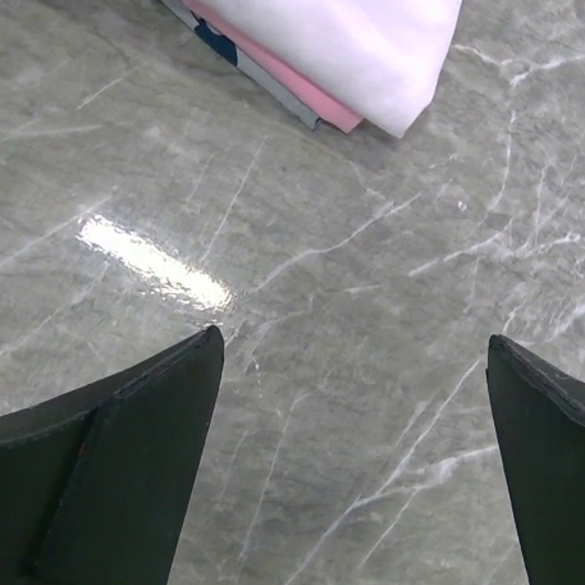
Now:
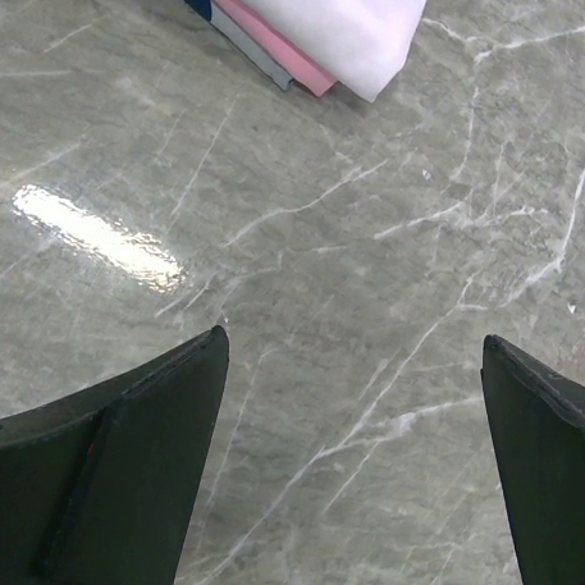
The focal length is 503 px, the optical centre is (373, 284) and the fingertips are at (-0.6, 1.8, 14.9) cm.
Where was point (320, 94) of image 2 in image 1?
[348, 131]
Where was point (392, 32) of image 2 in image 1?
[419, 65]
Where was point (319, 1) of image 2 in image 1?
[340, 41]
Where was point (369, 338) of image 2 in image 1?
[405, 380]
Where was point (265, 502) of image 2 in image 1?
[300, 555]
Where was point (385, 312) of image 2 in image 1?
[422, 352]
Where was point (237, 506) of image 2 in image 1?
[271, 559]
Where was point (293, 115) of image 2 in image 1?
[322, 154]
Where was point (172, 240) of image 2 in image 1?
[201, 286]
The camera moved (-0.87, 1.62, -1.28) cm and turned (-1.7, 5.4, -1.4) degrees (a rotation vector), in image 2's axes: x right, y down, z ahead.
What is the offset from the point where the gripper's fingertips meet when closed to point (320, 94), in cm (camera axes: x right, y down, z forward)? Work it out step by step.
Match in image 1: (348, 131)
Lens distortion: small
With the camera's turn undone = (348, 131) rotated by (1.7, -5.4, 1.4) degrees = (304, 112)
Parallax in y = 112 − 94 = 18 px
Pixels from centre = 112 − 284 = -172 px
Depth = (focal length × move down − pixels from centre × move ahead) ÷ parallax = (503 × 1.62 − (-172) × (-1.28)) ÷ 18 = (814.86 − 220.16) ÷ 18 = 594.7 ÷ 18 = 33.0 cm
Right of the camera = (x − centre x) × depth ÷ focal length = (320 − 373) × 33.0 ÷ 503 = -3.5 cm
Down from the camera = (y − centre y) × depth ÷ focal length = (94 − 284) × 33.0 ÷ 503 = -12.5 cm
From the fingertips = (right, down, depth) − fingertips = (-3.5, -12.5, 33.0) − (-0.6, 1.8, 14.9) = (-2.9, -14.3, 18.1) cm
Would closing now pinch that exact spot? no
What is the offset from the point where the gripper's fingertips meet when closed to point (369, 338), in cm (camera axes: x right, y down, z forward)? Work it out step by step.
Match in image 1: (405, 380)
Lens distortion: small
With the camera's turn undone = (405, 380) rotated by (1.7, -5.4, 1.4) degrees = (355, 365)
Parallax in y = 365 − 338 = 27 px
Pixels from centre = 365 − 284 = 81 px
Depth = (focal length × move down − pixels from centre × move ahead) ÷ parallax = (503 × 1.62 − 81 × (-1.28)) ÷ 27 = (814.86 − (-103.68)) ÷ 27 = 918.54 ÷ 27 = 34.0 cm
Right of the camera = (x − centre x) × depth ÷ focal length = (369 − 373) × 34.0 ÷ 503 = -0.3 cm
Down from the camera = (y − centre y) × depth ÷ focal length = (338 − 284) × 34.0 ÷ 503 = 3.7 cm
From the fingertips = (right, down, depth) − fingertips = (-0.3, 3.7, 34.0) − (-0.6, 1.8, 14.9) = (0.3, 1.9, 19.1) cm
Would closing now pinch that exact spot? no
